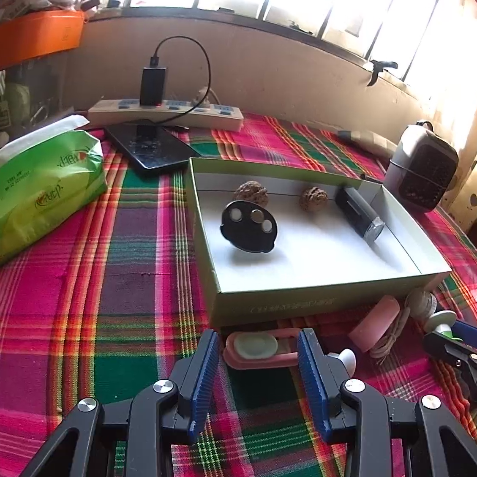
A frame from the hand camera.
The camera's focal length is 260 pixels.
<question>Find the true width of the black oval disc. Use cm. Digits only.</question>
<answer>4.4</answer>
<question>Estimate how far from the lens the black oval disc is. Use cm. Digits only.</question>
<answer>18.9</answer>
